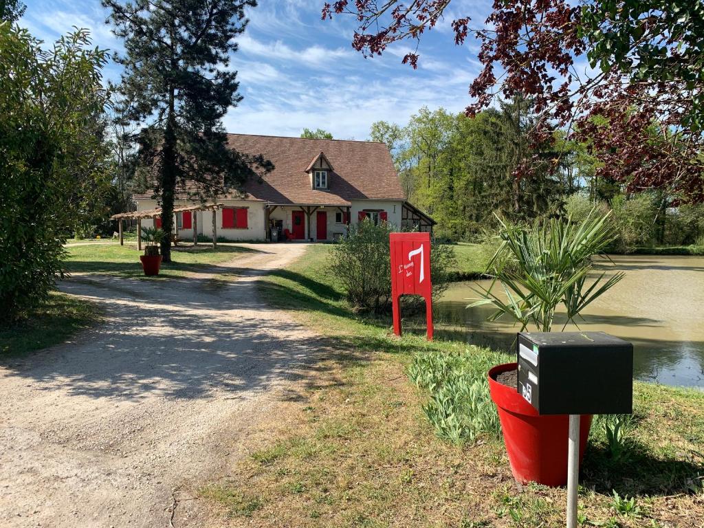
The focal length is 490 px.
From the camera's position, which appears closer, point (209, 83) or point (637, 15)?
point (637, 15)

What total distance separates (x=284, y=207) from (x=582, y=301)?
2957cm

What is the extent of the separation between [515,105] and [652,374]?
2512 centimetres

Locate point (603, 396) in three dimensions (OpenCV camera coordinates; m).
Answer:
(1.29, 0.68, 2.53)

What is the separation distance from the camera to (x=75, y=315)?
344 inches

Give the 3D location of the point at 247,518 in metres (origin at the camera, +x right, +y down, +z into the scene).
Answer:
(-0.69, 1.67, 3.22)

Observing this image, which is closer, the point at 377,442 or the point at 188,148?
the point at 377,442

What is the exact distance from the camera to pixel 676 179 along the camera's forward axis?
17.7ft

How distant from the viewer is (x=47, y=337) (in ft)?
24.3

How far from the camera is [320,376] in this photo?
6180 mm

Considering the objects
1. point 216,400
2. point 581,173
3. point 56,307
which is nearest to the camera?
point 216,400

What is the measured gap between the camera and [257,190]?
32031mm

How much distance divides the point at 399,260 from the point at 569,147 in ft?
99.2

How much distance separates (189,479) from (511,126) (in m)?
31.3

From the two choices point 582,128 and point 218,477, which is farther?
point 582,128

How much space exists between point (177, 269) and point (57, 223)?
8912mm

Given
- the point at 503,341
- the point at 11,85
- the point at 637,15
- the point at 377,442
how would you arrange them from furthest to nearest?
the point at 503,341, the point at 11,85, the point at 377,442, the point at 637,15

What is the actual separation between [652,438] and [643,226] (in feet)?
146

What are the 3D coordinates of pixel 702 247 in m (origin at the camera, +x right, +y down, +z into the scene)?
(30.88, -1.42, 43.19)

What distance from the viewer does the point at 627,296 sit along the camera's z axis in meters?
19.5

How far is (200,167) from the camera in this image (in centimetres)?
1659

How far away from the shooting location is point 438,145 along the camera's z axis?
50.6 m

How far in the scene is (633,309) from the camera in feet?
54.4
